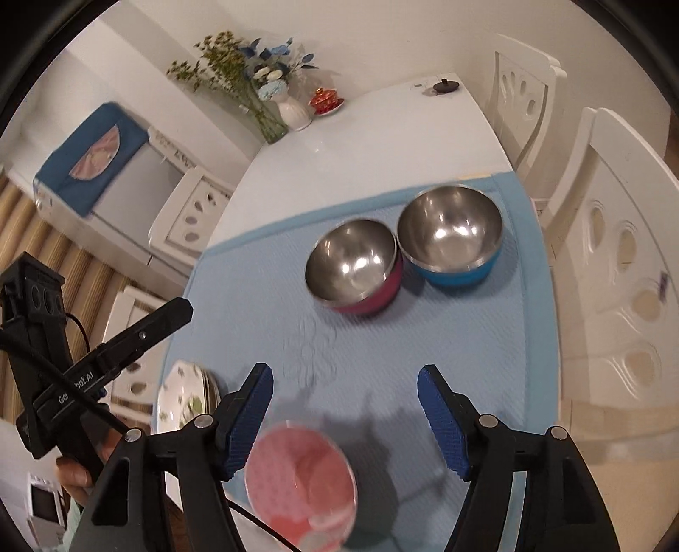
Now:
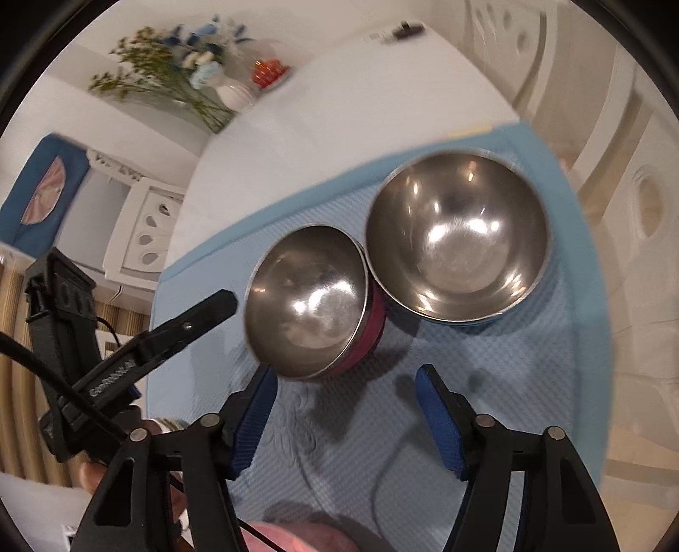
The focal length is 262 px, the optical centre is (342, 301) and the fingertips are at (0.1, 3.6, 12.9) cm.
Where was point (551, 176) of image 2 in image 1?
[521, 209]
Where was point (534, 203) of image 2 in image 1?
[499, 218]
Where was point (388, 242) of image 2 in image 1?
[410, 234]
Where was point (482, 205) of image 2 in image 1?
[467, 219]
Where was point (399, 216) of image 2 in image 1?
[418, 220]
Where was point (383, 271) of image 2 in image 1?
[407, 250]
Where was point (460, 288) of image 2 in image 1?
[449, 264]
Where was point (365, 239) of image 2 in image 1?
[397, 231]
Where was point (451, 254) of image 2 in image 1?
[446, 246]
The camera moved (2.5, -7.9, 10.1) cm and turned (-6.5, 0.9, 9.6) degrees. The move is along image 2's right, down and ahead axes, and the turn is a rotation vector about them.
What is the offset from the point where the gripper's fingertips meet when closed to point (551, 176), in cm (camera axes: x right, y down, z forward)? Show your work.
Same point in image 1: (521, 209)
Lens distortion: too large to triangulate
Depth ~ 14.9 cm
Right of the camera ~ 17.7 cm
Down from the camera ~ -10.5 cm
Offset = (right, down, depth) - fingertips = (17.7, -10.5, 14.9) - (0.1, 3.6, 12.9) = (17.6, -14.1, 2.0) cm
Is that point where the fingertips would close? no
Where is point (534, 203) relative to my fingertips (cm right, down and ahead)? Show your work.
Same point in image 1: (499, 218)
Lens distortion: too large to triangulate
Depth ~ 11.3 cm
Right of the camera ~ 11.2 cm
Down from the camera ~ -5.7 cm
Offset = (right, down, depth) - fingertips = (11.2, -5.7, 11.3) - (0.1, 3.6, 12.9) = (11.1, -9.3, -1.6) cm
Is that point where the fingertips would close? no
